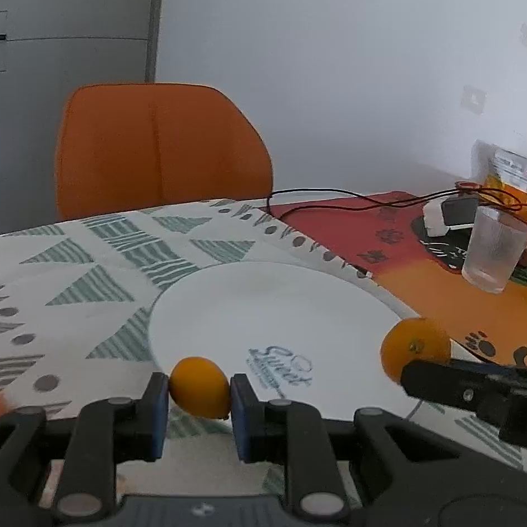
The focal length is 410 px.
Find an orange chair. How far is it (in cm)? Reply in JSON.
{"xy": [159, 148], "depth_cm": 81.2}
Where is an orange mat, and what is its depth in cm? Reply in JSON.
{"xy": [456, 298], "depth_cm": 44.3}
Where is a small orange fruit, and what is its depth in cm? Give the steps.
Location: (199, 386)
Edges: (199, 357), (199, 417)
Apparent size = 417 − 357 = 60 px
Actual size ≈ 2.1 cm
Distance = focal length × actual size / apparent size = 410 × 2.1 / 60 = 14.3 cm
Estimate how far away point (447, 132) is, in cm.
73.0
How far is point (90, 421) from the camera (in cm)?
9.3
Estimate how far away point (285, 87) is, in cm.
108.5
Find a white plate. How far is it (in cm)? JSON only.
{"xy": [262, 315], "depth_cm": 35.0}
